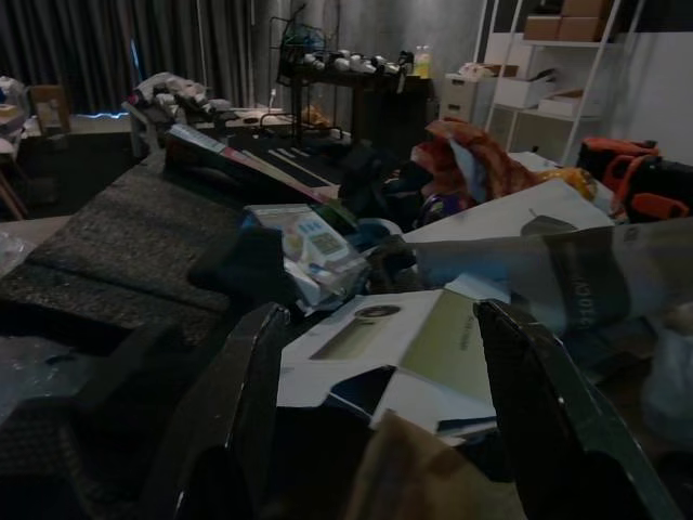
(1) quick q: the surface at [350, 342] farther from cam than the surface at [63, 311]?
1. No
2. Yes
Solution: 2. Yes
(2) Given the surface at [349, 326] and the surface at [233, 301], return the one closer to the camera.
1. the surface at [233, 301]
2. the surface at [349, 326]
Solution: 1. the surface at [233, 301]
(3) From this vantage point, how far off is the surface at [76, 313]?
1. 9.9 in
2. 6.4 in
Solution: 2. 6.4 in
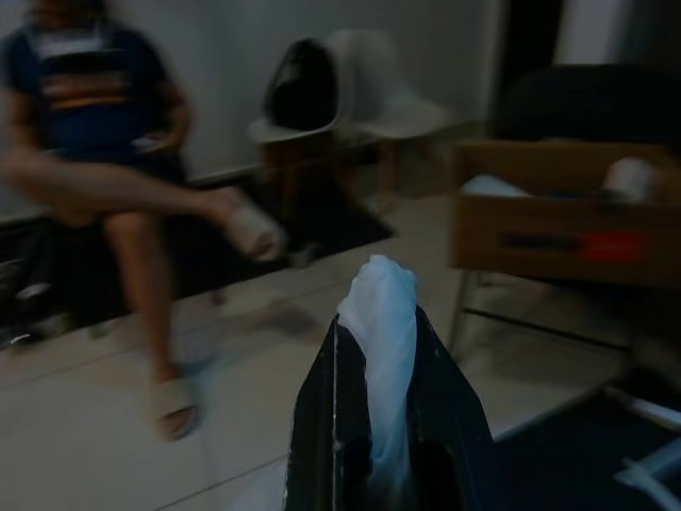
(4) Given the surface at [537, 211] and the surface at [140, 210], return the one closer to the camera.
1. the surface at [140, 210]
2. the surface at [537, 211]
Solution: 2. the surface at [537, 211]
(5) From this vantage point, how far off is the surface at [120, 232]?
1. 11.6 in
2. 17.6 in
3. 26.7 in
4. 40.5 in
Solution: 4. 40.5 in
